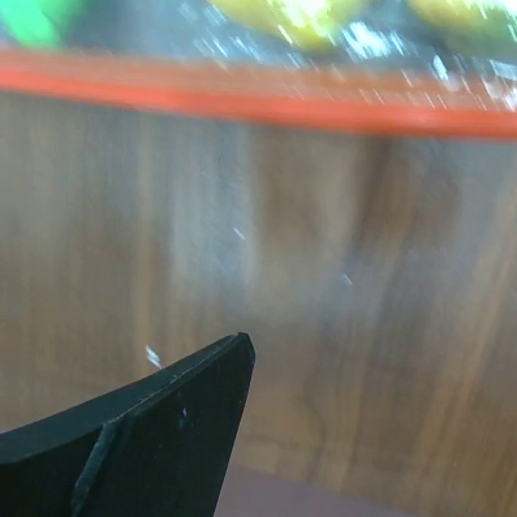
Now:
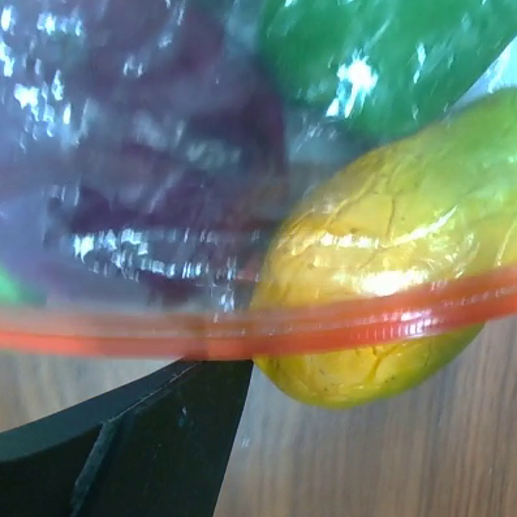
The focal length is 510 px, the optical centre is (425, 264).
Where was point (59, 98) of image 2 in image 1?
out of view
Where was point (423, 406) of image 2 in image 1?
[508, 275]
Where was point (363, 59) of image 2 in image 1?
out of view
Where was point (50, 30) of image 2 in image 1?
out of view
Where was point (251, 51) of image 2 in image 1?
out of view
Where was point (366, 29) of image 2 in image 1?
out of view
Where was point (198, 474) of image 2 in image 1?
on the gripper
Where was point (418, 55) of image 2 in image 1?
out of view
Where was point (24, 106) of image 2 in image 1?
out of view
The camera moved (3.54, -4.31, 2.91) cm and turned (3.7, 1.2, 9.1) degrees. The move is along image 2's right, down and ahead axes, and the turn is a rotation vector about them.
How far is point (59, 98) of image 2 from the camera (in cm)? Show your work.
In image 1: out of view, so can't triangulate
Estimated depth ≈ 14.4 cm
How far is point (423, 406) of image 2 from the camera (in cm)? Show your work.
In image 1: (508, 275)
Lens distortion: small
Corrected for the turn = (508, 275) rotated by (-3.7, -1.2, -9.1) degrees = (501, 295)
Disparity in y = 295 − 406 = -111 px
Pixels from centre = 295 − 264 = 31 px
Depth = (focal length × move down − pixels from centre × move ahead) ÷ disparity = (510 × (-4.31) − 31 × 2.91) ÷ (-111) = (-2198.1 − 90.21) ÷ (-111) = -2288.31 ÷ (-111) = 20.6 cm
